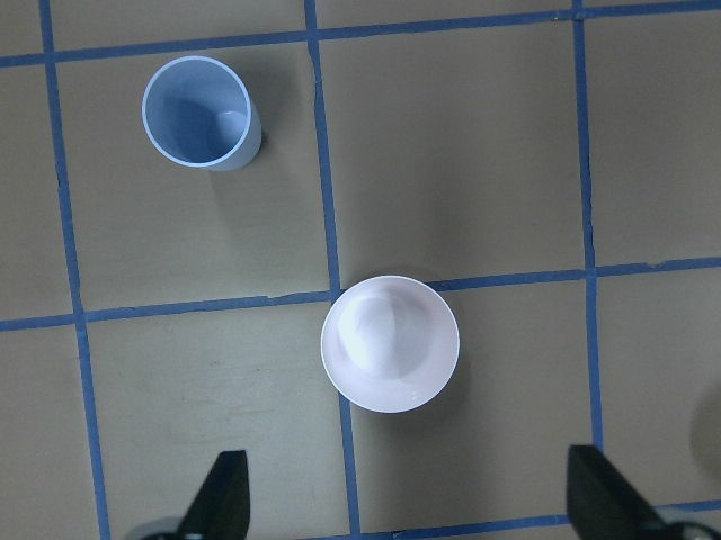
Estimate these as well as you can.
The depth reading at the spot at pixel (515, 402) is 49.8 cm.
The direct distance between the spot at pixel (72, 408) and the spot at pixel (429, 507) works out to 35.4 cm.
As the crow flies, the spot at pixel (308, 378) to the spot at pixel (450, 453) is 15.5 cm.
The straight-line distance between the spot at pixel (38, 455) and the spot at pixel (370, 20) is 51.4 cm.
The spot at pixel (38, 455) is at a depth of 49.6 cm.
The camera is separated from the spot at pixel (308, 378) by 49.5 cm.
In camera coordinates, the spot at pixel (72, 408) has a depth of 49.3 cm.
